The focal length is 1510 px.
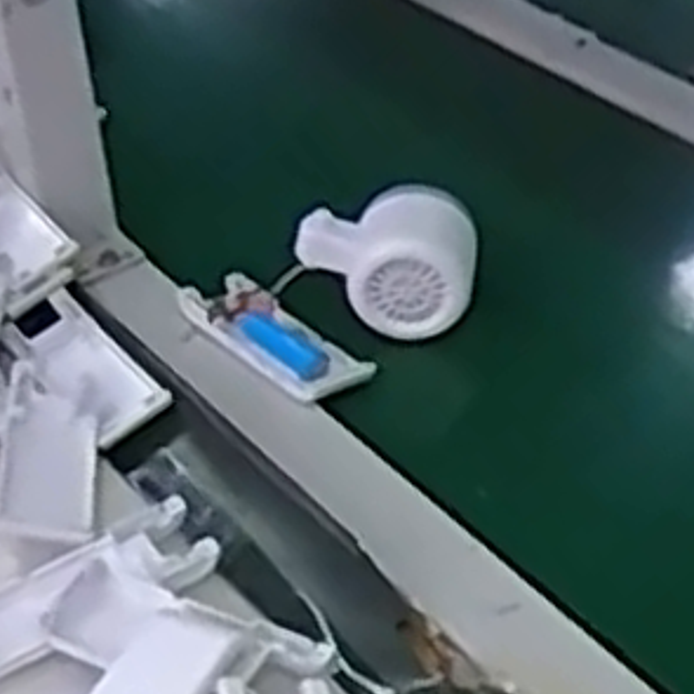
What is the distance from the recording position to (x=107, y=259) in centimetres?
76.8

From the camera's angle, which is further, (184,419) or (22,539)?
(184,419)

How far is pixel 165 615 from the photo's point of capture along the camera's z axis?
550 millimetres

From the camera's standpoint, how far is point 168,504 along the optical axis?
23.85 inches

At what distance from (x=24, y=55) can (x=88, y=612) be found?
0.998ft

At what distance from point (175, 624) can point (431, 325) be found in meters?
0.225

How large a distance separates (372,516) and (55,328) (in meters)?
0.195

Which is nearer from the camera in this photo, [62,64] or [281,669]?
[281,669]

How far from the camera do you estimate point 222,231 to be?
3.121 feet

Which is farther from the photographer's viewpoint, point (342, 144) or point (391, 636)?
point (342, 144)

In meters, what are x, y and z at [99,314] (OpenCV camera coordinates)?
(-0.118, -0.016, 0.724)

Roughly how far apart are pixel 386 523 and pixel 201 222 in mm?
388

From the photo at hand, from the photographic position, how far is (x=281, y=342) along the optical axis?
0.701 m

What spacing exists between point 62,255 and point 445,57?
315mm

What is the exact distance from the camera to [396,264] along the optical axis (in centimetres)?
69.5

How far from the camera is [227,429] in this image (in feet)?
2.179

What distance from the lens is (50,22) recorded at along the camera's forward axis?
71.9cm

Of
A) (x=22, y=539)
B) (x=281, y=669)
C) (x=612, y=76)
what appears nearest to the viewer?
(x=281, y=669)

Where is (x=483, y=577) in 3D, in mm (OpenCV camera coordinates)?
(52, 88, 579)

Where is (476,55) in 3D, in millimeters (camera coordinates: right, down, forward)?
(80, -180, 931)

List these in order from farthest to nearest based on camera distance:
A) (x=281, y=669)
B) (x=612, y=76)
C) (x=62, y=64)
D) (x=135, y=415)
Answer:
(x=612, y=76), (x=62, y=64), (x=135, y=415), (x=281, y=669)

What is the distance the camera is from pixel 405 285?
0.702 m
